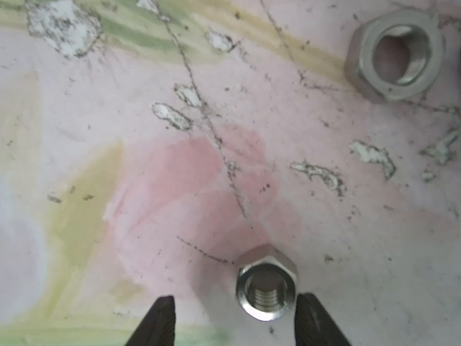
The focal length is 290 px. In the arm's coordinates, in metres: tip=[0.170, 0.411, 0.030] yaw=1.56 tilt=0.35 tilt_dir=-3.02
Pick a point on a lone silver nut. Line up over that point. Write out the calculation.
Lone silver nut: pixel (266, 282)
Where the gripper would land: (234, 300)
Offset right in the picture ~ 0.011 m
Offset up in the picture ~ 0.005 m
Picture right, in the arm's axes = (cos(yaw), sin(yaw)) = (cos(1.56), sin(1.56)) = (0.011, 1.000)
Picture up, in the arm's axes = (-sin(yaw), cos(yaw)) = (-1.000, 0.011)
Move = offset right * picture right + offset up * picture up = 0.011 * (0.011, 1.000) + 0.005 * (-1.000, 0.011) = (-0.005, 0.011) m
Goal = tip + move = (0.170, 0.411) + (-0.005, 0.011) = (0.165, 0.422) m
Length of the move = sqrt((-0.005)**2 + 0.011**2) = 0.012 m
Already lined up (within 0.02 m)? 0.012 < 0.02, so yes
